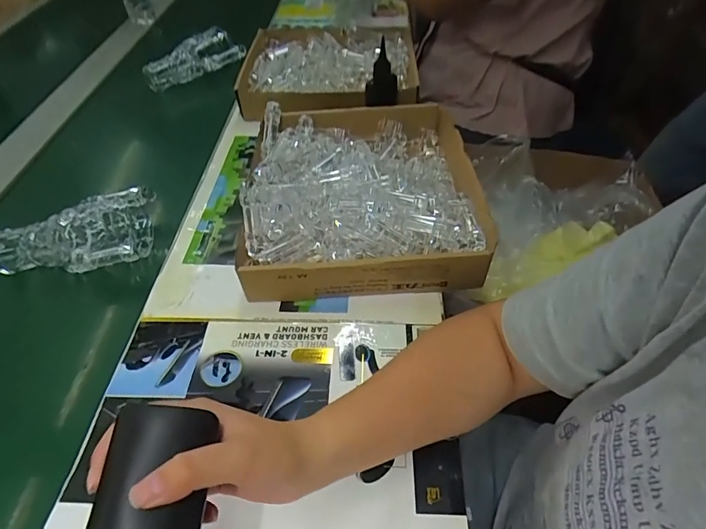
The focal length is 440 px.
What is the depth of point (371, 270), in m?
0.54
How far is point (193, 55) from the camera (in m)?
0.88
